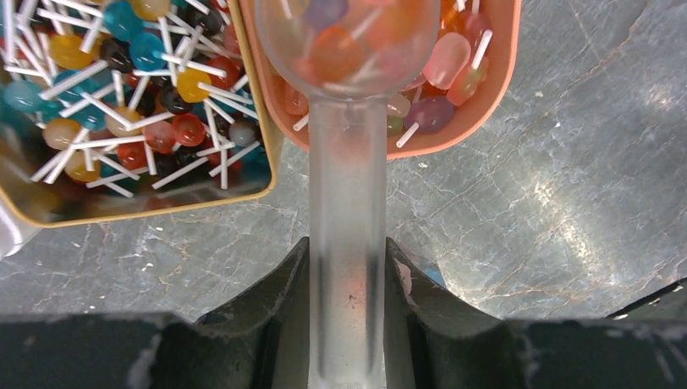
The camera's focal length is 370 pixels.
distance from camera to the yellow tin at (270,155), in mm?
152 millimeters
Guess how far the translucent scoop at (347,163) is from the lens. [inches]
4.5 inches
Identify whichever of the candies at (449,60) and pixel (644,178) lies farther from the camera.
pixel (644,178)
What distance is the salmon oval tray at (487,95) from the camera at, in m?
0.155 meters
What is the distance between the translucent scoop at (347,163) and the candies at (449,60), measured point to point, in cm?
7.5 centimeters
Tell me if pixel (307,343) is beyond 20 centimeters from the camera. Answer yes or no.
no
